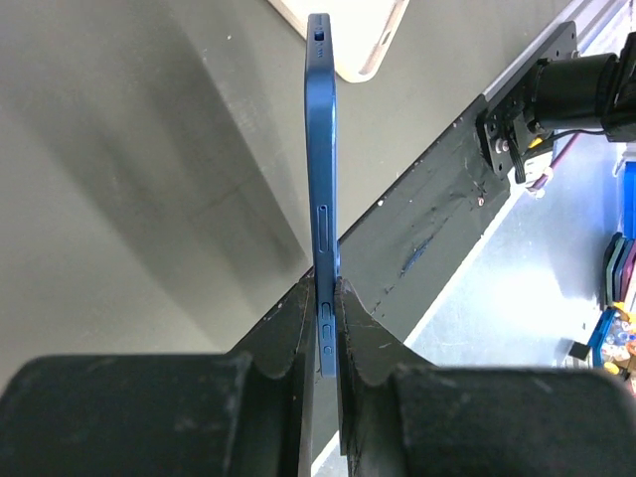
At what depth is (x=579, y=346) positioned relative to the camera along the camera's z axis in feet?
2.13

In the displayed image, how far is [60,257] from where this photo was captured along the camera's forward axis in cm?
15.2

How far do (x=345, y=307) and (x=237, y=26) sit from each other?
0.477 ft

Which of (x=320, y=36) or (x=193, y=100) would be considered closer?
(x=320, y=36)

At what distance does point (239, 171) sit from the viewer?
19.6 cm

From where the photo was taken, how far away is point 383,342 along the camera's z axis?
86 millimetres

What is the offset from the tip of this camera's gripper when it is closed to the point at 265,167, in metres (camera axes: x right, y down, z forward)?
(-0.031, -0.057, 0.056)

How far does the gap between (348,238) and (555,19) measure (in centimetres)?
34.4

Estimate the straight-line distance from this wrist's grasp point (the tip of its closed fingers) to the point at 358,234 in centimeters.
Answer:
11.6

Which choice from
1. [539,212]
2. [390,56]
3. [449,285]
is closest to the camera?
[390,56]

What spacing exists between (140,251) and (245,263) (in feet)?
0.18

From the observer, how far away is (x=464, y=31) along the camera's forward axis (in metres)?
0.30

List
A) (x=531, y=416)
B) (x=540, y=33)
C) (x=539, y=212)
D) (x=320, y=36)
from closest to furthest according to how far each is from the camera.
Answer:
(x=531, y=416) < (x=320, y=36) < (x=540, y=33) < (x=539, y=212)

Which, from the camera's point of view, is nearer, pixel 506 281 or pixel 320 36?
pixel 320 36

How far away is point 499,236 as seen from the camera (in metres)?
0.39

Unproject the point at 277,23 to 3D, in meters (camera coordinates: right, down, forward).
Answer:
(-0.023, -0.109, 0.194)

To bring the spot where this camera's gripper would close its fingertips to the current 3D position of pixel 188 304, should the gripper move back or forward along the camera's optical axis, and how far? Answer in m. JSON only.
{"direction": "forward", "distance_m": 0.043}

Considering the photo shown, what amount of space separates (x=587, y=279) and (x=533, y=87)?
1.427 feet

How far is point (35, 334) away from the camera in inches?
5.98

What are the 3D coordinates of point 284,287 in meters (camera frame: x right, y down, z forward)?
(-0.023, 0.029, 0.231)

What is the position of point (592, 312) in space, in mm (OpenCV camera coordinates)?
(494, 134, 703)

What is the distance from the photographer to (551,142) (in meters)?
0.39

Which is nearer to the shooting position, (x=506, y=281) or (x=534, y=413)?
(x=534, y=413)

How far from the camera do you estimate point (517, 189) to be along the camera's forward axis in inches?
15.78

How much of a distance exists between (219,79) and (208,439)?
17.7 cm

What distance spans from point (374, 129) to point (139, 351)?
18.7 cm

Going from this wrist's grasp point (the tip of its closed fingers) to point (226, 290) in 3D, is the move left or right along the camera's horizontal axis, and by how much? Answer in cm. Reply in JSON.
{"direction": "left", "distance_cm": 5.2}
